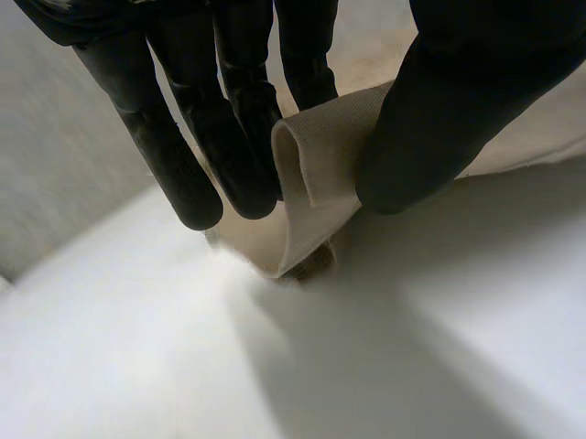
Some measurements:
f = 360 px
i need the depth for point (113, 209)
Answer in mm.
697 millimetres
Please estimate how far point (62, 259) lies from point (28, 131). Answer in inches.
8.9 inches
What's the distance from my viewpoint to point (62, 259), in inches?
24.5 inches
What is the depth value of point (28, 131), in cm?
60.6 centimetres
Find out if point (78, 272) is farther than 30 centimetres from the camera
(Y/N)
Y
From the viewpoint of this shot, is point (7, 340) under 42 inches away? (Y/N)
Y
